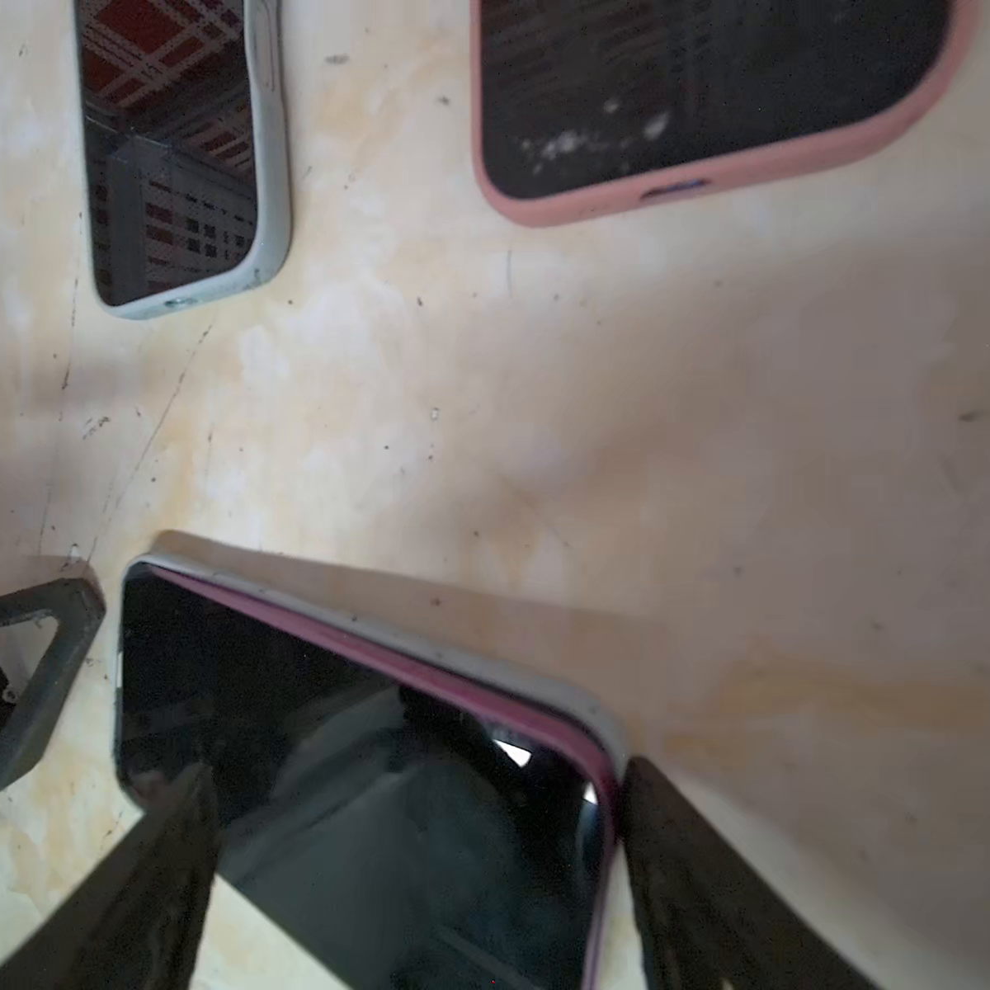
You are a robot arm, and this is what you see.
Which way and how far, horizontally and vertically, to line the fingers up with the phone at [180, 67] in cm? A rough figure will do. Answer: The offset is 6 cm to the left and 11 cm up.
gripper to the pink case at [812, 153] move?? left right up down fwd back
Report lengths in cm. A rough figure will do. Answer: The move is 6 cm to the right, 9 cm up and 3 cm forward.
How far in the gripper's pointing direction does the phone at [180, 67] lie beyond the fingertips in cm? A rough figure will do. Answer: Around 12 cm forward.
